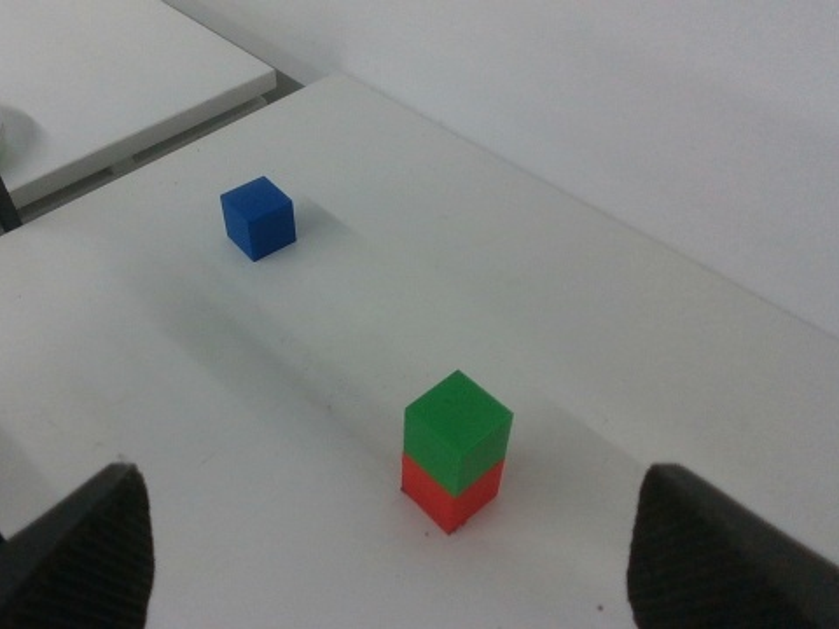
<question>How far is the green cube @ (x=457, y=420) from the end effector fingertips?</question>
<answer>38.4 centimetres.</answer>
